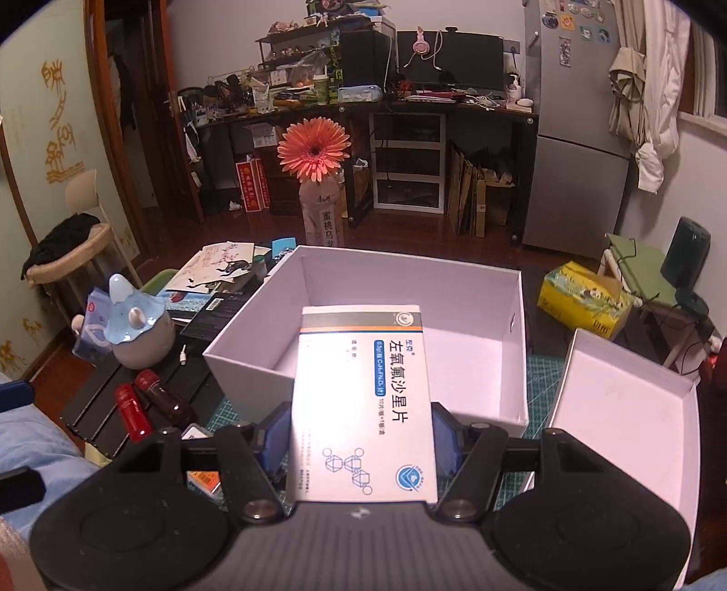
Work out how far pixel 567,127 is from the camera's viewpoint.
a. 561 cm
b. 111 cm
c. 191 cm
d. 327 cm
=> b
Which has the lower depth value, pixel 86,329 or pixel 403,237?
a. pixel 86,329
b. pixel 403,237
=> a
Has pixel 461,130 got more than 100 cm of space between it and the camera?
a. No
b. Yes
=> b
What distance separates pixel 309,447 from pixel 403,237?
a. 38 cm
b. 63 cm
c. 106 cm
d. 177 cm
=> d
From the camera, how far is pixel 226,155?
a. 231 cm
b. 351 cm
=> a
